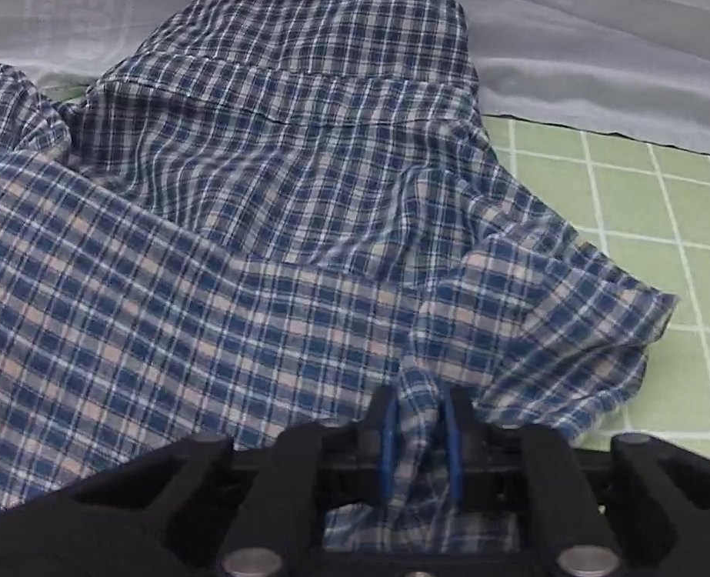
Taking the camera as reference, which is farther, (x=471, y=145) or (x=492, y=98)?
(x=492, y=98)

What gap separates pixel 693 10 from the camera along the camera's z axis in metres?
0.243

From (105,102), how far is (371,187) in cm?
13.1

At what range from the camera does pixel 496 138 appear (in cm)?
26.2

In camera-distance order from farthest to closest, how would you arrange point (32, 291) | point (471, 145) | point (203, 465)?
point (471, 145) > point (32, 291) > point (203, 465)

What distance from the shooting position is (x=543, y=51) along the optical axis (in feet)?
0.897

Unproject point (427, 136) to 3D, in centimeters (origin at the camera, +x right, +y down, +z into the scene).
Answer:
(2.9, -6.3, 23.0)

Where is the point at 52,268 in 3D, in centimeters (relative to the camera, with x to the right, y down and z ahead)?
(-9.3, -0.5, 15.9)

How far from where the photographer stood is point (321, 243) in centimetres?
20.4

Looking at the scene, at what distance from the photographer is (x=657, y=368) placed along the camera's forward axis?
0.184 m

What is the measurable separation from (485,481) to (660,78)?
26.8 centimetres

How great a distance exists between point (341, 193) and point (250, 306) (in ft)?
0.201

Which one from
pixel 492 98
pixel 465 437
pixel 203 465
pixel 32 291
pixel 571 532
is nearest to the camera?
pixel 571 532

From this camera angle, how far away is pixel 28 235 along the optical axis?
0.157m

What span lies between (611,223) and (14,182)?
0.232m

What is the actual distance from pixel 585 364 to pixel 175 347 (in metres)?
0.124

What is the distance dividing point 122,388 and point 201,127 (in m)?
0.130

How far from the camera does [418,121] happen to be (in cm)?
23.4

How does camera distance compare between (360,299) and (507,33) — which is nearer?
(360,299)

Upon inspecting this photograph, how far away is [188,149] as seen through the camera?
23.6cm

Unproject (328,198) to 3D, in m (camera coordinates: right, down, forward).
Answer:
(-0.011, -0.034, 0.218)

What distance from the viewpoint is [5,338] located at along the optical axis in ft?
0.466

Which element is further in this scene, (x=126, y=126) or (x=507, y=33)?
(x=507, y=33)
